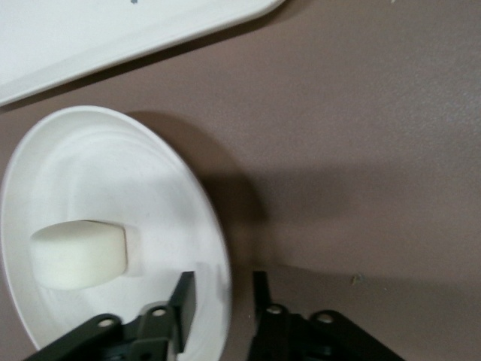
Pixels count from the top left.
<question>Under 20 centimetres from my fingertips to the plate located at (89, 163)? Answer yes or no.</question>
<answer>yes</answer>
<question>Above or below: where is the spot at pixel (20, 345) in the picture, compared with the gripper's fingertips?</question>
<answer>below</answer>
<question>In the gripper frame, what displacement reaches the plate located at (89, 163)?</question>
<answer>9.3 centimetres to the left, 6.8 centimetres up and 4.2 centimetres forward</answer>
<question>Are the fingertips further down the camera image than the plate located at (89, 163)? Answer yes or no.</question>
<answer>yes</answer>
